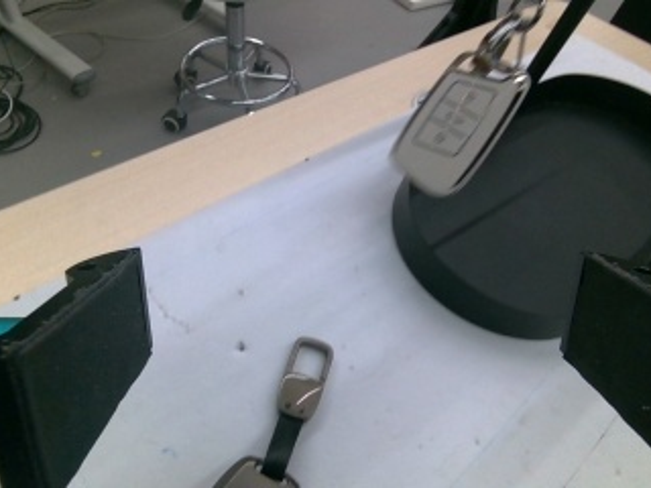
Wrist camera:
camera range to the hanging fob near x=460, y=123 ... 25.1 cm.
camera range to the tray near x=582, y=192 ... 34.0 cm.
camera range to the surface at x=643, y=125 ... 39.5 cm.
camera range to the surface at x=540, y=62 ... 30.1 cm.
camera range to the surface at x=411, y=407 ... 22.4 cm.
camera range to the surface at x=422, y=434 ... 21.7 cm.
